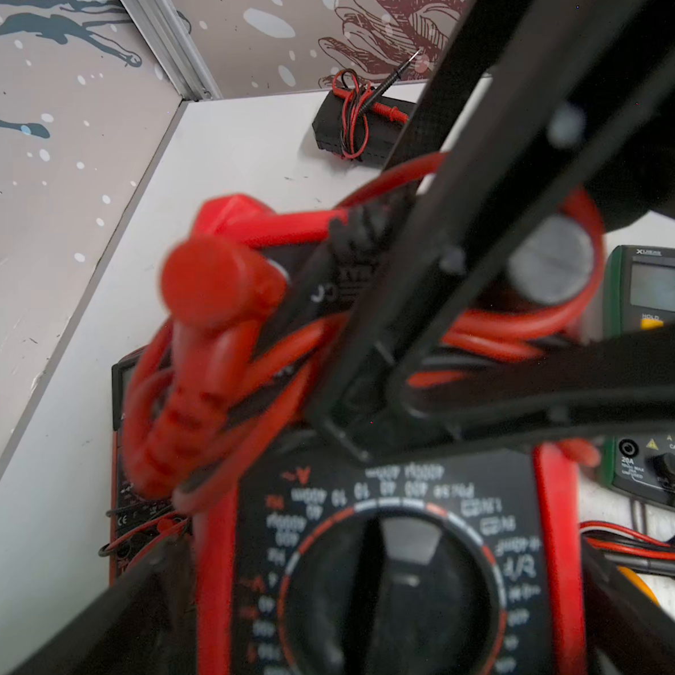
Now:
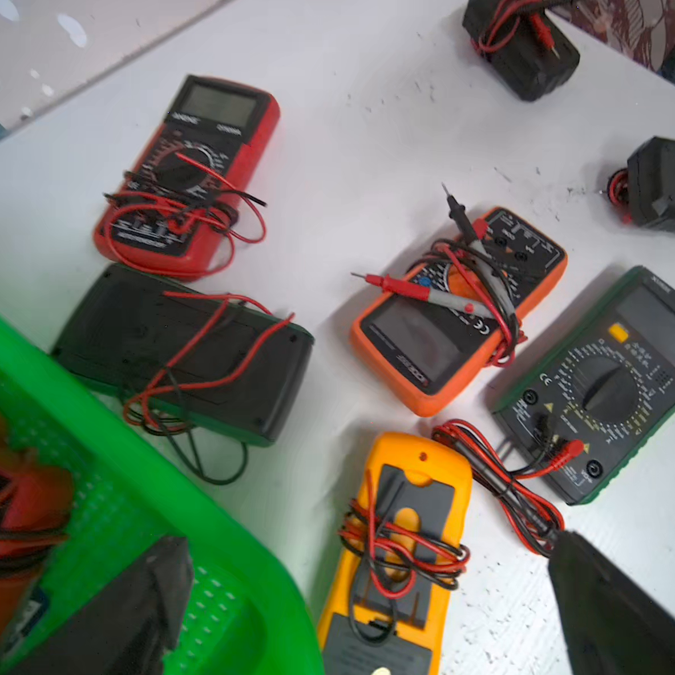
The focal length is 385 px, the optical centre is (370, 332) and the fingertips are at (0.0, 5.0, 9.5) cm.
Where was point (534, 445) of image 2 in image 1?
[670, 496]
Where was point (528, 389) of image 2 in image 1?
[621, 442]
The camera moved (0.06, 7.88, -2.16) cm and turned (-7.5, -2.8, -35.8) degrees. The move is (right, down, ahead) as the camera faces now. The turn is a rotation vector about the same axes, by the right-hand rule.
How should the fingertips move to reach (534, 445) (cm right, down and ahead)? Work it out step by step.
Same point in image 1: (670, 496)
Lens distortion: small
With the camera's turn undone = (670, 496) rotated by (7.5, 2.8, 35.8) degrees = (543, 587)
Disparity in y = 587 - 445 = 142 px
Pixels from centre = 587 - 332 = 255 px
Depth = (focal length · move down - pixels from centre · move ahead) / disparity = (385 · 7.88 - 255 · (-2.16)) / 142 = (3033.8 - (-550.8)) / 142 = 3584.6 / 142 = 25.2 cm
Right of the camera ≈ 10.7 cm
Down from the camera ≈ 6.9 cm
From the fingertips = (right, down, depth) - fingertips = (10.7, 6.9, 25.2) - (0.0, 5.0, 9.5) = (10.7, 1.9, 15.7) cm
Between the fingers? no
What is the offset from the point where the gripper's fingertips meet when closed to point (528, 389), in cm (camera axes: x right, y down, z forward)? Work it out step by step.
Same point in image 1: (621, 442)
Lens distortion: small
With the camera's turn undone = (621, 442) rotated by (7.5, 2.8, 35.8) degrees = (538, 521)
Disparity in y = 521 - 389 = 132 px
Pixels from centre = 521 - 332 = 189 px
Depth = (focal length · move down - pixels from centre · move ahead) / disparity = (385 · 7.88 - 189 · (-2.16)) / 132 = (3033.8 - (-408.24)) / 132 = 3442.04 / 132 = 26.1 cm
Right of the camera ≈ 10.7 cm
Down from the camera ≈ 3.7 cm
From the fingertips = (right, down, depth) - fingertips = (10.7, 3.7, 26.1) - (0.0, 5.0, 9.5) = (10.7, -1.3, 16.6) cm
Between the fingers? no
